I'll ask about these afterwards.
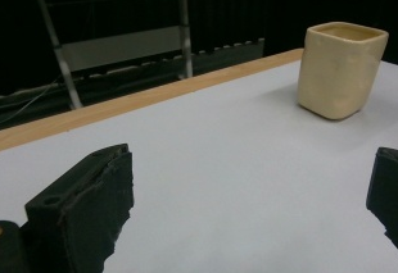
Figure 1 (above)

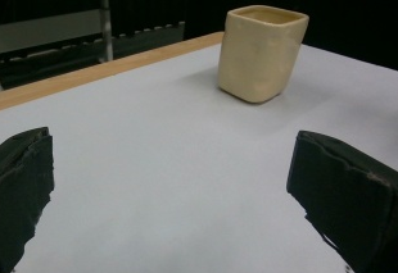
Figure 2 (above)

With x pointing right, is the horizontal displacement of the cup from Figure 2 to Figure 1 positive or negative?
Positive.

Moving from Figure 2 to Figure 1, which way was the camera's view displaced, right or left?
Left.

